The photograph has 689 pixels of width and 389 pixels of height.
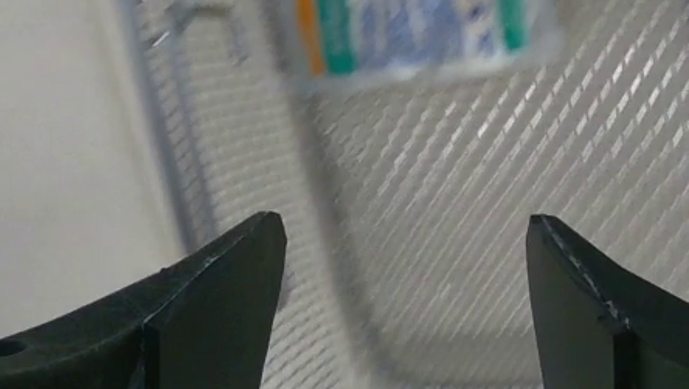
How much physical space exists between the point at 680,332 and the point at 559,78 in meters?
0.164

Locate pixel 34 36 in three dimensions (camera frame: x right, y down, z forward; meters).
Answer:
(-0.149, -0.077, 0.342)

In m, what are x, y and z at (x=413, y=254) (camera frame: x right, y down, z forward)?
(0.028, 0.024, 0.271)

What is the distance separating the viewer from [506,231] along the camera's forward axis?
9.84 inches

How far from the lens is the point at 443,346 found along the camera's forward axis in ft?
0.903

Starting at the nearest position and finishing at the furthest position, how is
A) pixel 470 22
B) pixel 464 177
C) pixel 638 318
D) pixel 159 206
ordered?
pixel 638 318
pixel 470 22
pixel 464 177
pixel 159 206

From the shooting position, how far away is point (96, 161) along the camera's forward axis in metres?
0.342

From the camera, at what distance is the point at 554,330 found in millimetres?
111

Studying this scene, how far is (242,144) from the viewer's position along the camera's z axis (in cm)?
25.7

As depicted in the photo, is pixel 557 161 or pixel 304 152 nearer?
pixel 557 161

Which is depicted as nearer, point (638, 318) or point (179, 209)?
point (638, 318)

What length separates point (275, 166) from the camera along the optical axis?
0.278 meters

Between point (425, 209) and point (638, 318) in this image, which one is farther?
point (425, 209)

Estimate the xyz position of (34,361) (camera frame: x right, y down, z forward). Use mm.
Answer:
(-31, 17, 73)

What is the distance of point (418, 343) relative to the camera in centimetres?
28.0

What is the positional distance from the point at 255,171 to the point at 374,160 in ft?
0.152

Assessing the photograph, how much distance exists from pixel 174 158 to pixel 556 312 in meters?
0.151

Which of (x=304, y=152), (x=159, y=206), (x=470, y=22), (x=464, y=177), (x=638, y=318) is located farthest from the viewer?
(x=159, y=206)

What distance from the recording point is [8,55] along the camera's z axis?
0.353m

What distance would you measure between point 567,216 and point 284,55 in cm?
12.7

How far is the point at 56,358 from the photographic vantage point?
7.5 cm

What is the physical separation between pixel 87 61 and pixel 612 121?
0.241 m

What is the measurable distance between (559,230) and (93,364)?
0.085 meters
